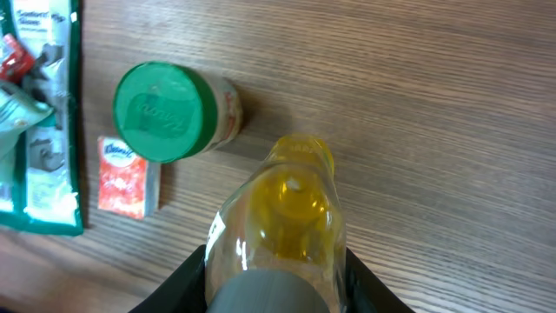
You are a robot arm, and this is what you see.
How wide does the hand have to open to take the ribbed green lid?
about 2.7 inches
From where this photo was taken, how far away is the ribbed green lid?
about 7.0 inches
